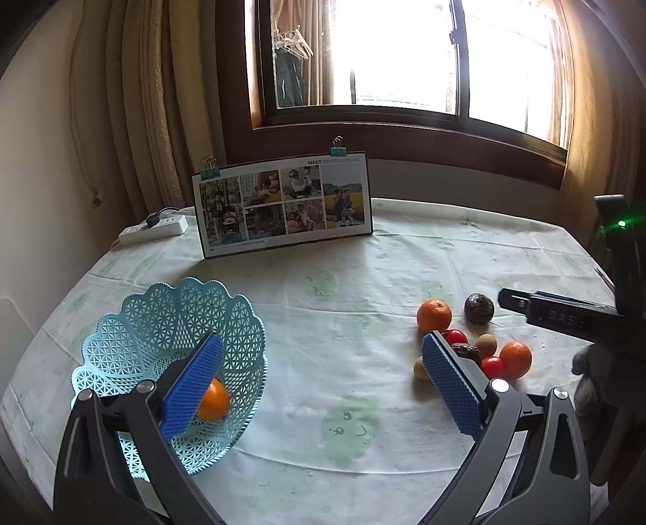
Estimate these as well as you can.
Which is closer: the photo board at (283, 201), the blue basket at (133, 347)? The blue basket.
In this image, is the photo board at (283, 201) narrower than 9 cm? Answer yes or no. No.
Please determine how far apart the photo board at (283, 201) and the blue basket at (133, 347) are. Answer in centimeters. 30.2 cm.
